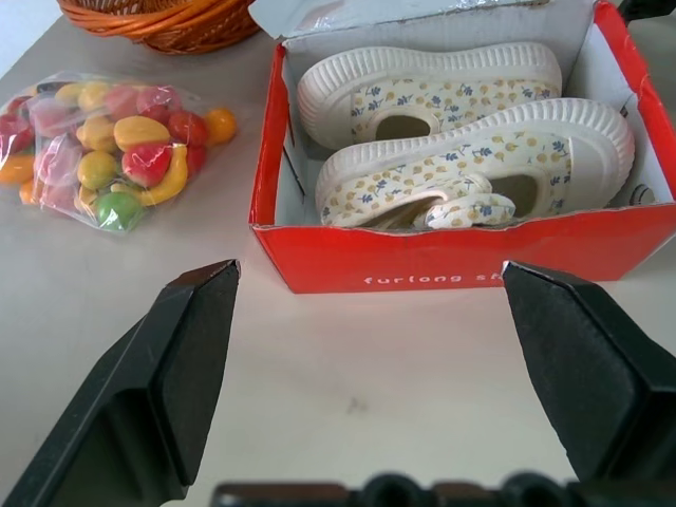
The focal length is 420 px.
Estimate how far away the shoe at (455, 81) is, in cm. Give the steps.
Physical size ≈ 14.6 cm
Edge pixels: (299, 106), (557, 66)
Size in the image = √((557 - 299)² + (106 - 66)²) = 261 px
Depth = focal length × physical size / size in the image = 420 × 14.6 / 261 = 23.5 cm
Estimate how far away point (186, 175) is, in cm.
28.4
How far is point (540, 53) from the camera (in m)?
0.23
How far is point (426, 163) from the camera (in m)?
0.20
